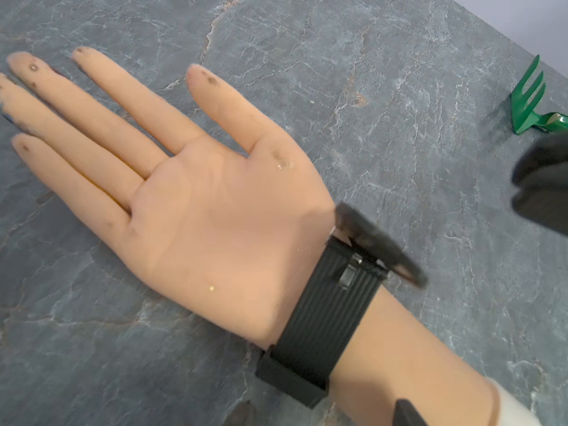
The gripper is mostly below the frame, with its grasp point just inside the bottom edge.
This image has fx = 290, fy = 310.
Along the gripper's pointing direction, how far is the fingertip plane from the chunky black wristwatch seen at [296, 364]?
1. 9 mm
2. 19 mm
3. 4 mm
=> 2.
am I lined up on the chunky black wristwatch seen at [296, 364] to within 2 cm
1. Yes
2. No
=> 1.
